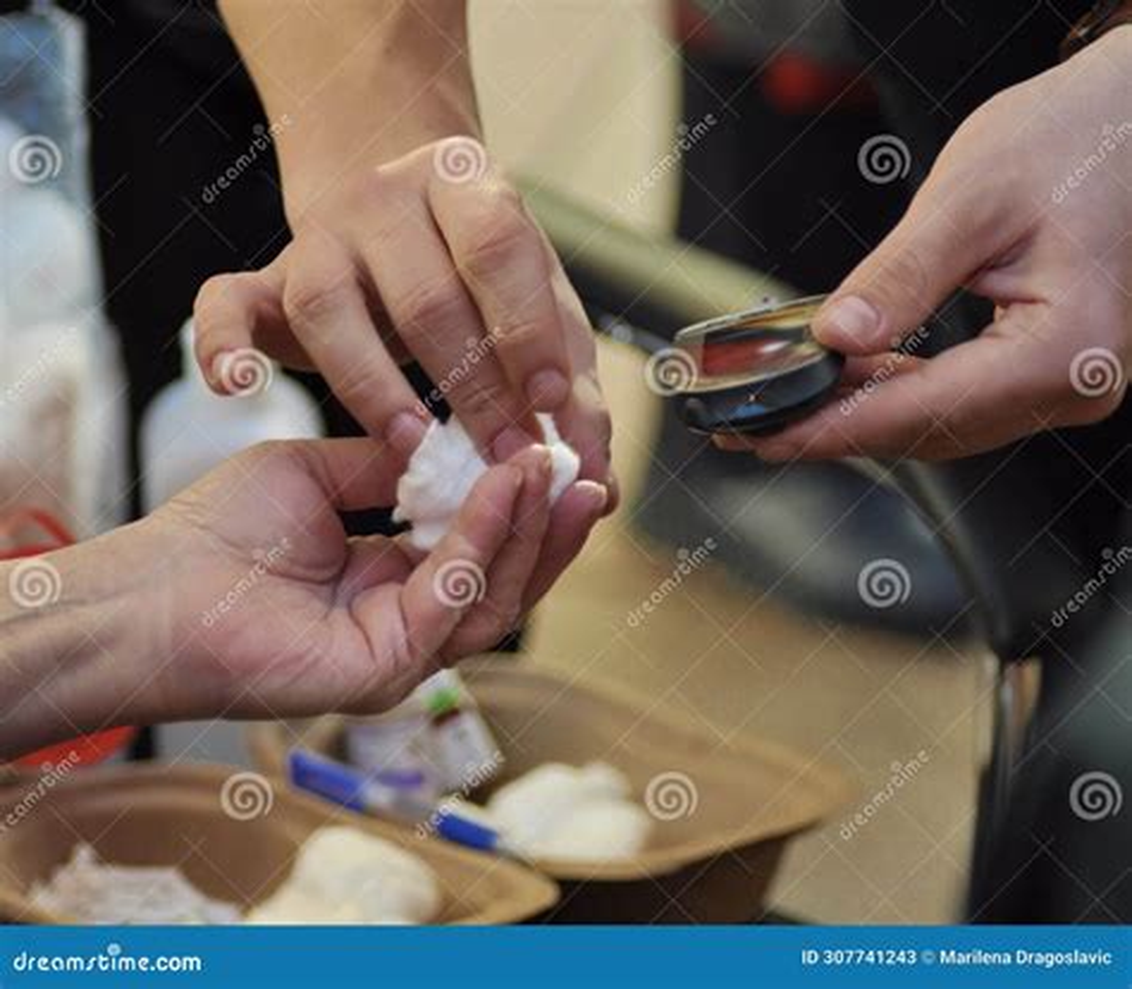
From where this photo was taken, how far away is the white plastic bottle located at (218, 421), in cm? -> That's 107.0cm.
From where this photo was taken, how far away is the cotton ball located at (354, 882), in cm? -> That's 102.1cm.
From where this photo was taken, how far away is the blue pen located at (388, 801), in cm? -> That's 104.4cm.
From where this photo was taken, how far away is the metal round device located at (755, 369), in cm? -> That's 93.7cm.
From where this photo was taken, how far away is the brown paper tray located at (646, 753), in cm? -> That's 106.8cm.
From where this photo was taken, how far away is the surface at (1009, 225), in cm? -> That's 95.1cm.
